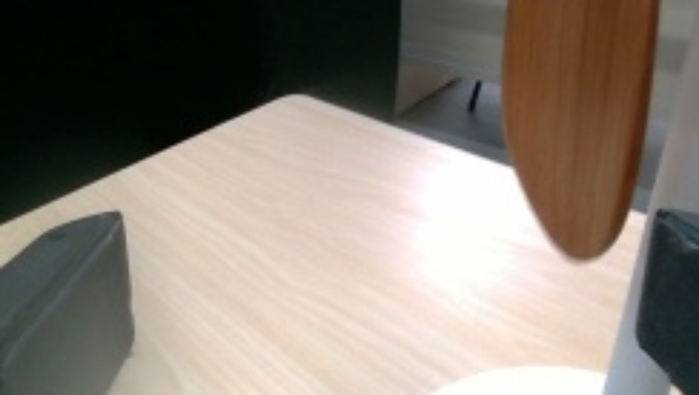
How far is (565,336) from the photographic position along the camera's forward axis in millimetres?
388

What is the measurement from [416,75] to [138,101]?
3.257 feet

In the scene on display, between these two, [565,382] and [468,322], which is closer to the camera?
[565,382]

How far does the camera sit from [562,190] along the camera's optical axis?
0.15 m

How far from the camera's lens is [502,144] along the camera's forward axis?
6.212ft

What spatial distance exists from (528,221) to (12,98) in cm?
116.6

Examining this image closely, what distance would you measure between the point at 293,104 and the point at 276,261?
28.8cm

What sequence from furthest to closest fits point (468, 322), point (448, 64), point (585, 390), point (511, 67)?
point (448, 64)
point (468, 322)
point (585, 390)
point (511, 67)

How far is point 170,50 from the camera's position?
59.09 inches

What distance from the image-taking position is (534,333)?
39.2 cm

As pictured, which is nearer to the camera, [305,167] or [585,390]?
[585,390]

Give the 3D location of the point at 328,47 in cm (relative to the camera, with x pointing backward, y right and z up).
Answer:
(-149.1, -5.2, 35.9)

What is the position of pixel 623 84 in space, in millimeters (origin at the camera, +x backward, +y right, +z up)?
(-116, 50, 21)

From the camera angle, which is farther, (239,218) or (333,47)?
(333,47)

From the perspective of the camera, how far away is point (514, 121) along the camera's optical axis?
7.24 inches

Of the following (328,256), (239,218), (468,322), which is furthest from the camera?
(239,218)

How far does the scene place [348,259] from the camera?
0.47 meters

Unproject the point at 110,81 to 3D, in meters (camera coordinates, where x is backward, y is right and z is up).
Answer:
(-1.416, -0.551, 0.267)

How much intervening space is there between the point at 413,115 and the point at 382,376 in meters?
1.78

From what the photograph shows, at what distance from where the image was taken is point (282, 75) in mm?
1604

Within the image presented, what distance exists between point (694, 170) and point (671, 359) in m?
0.08

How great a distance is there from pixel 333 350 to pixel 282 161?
25.6cm

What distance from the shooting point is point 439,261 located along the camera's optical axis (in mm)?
458
